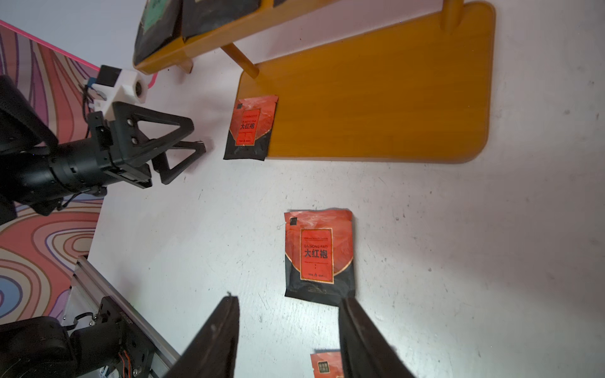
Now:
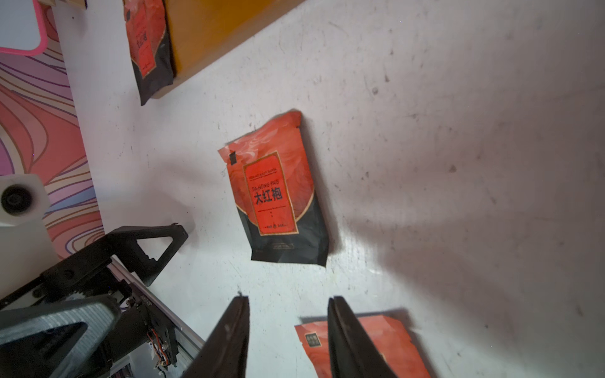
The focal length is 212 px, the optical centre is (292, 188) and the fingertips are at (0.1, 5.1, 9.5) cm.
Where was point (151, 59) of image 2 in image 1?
[251, 139]
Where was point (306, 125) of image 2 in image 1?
[354, 220]
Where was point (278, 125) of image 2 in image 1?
[337, 214]
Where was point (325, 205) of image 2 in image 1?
[356, 270]
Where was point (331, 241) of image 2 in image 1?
[355, 294]
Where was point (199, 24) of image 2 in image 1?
[298, 140]
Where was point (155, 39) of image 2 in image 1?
[260, 131]
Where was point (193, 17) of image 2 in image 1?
[294, 134]
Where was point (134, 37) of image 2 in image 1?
[240, 121]
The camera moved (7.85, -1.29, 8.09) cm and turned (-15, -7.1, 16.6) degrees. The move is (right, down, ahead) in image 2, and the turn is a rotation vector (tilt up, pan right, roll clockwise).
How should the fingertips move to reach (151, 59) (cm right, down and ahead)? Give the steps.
Match in image 1: (251, 139)
Lens distortion: small
Corrected for the turn = (251, 139) rotated by (15, 7.1, -16.6) degrees = (254, 89)
Shift in x = 254 - 151 = 103 px
Pixels from centre = 254 - 292 = -38 px
Depth = (focal length × move right - pixels from centre × move ahead) / shift = (212 × 7.85 - (-38) × 8.09) / 103 = (1664.2 - (-307.42)) / 103 = 1971.62 / 103 = 19.1 cm
Right of the camera ≈ -12.7 cm
Down from the camera ≈ -10.9 cm
From the fingertips = (right, down, depth) - fingertips = (-12.7, -10.9, 19.1) - (0.1, 5.1, 9.5) = (-12.8, -16.0, 9.6) cm
If I closed now, would that point be between the fingertips? no
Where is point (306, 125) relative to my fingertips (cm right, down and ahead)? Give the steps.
Match in image 1: (354, 220)
Lens distortion: small
Corrected for the turn = (354, 220) rotated by (15, 7.1, -16.6) degrees = (383, 141)
Shift in x = 383 - 306 = 77 px
Pixels from centre = 383 - 292 = 91 px
Depth = (focal length × move right - pixels from centre × move ahead) / shift = (212 × 7.85 - 91 × 8.09) / 77 = (1664.2 - 736.19) / 77 = 928.01 / 77 = 12.1 cm
Right of the camera ≈ 0.8 cm
Down from the camera ≈ -3.3 cm
From the fingertips = (right, down, depth) - fingertips = (0.8, -3.3, 12.1) - (0.1, 5.1, 9.5) = (0.7, -8.4, 2.6) cm
If I closed now, would that point be between the fingertips? no
